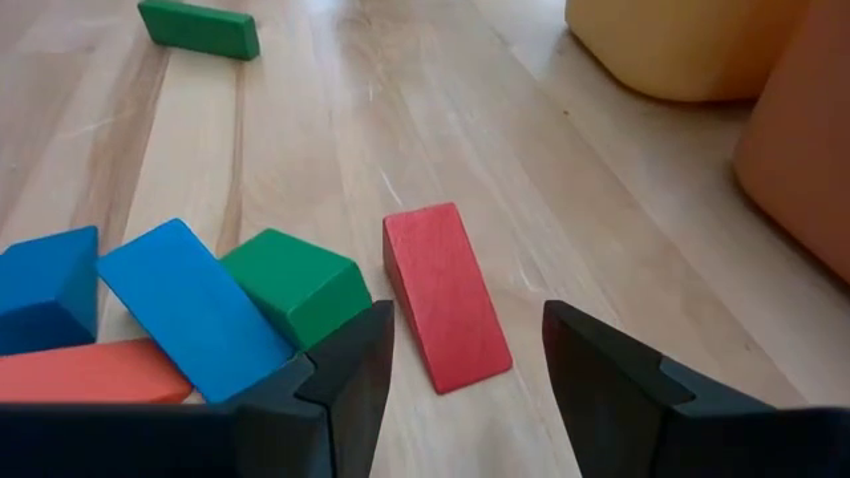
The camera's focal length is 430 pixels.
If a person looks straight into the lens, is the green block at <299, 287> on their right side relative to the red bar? no
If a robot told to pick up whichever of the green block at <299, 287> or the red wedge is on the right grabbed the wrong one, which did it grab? the green block
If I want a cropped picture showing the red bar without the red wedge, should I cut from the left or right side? right
